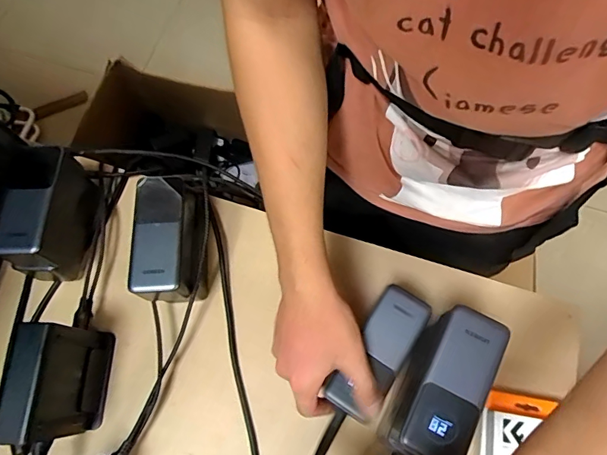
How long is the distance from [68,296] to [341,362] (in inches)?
15.04

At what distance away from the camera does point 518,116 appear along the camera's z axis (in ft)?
0.927

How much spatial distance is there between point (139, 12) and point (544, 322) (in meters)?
1.964

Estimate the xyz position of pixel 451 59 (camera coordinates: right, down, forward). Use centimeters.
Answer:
(8.8, -10.0, 25.9)

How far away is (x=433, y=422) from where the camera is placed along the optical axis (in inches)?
14.07

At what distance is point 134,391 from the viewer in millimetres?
521

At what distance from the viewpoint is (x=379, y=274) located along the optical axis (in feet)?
1.792

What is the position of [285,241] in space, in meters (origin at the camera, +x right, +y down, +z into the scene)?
(-0.015, 0.012, 0.375)

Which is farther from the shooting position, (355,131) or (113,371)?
(113,371)

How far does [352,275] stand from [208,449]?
0.258 m

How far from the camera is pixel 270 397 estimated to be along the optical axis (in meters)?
0.501

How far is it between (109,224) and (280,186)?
0.318m

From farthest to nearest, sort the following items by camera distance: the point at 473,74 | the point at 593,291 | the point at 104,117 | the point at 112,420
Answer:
the point at 593,291, the point at 104,117, the point at 112,420, the point at 473,74

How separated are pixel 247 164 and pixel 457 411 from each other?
3.649ft

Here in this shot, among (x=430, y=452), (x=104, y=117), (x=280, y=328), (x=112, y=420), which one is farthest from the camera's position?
(x=104, y=117)

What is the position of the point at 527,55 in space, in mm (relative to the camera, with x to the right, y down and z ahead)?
(118, -91, 229)

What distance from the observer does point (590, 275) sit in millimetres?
1475

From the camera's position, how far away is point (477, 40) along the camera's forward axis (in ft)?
0.786

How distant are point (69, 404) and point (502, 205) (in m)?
0.485

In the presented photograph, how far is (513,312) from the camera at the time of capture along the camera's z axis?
20.67 inches

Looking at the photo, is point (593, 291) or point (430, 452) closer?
point (430, 452)

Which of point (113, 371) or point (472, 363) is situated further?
point (113, 371)

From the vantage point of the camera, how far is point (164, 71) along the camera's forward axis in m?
1.759
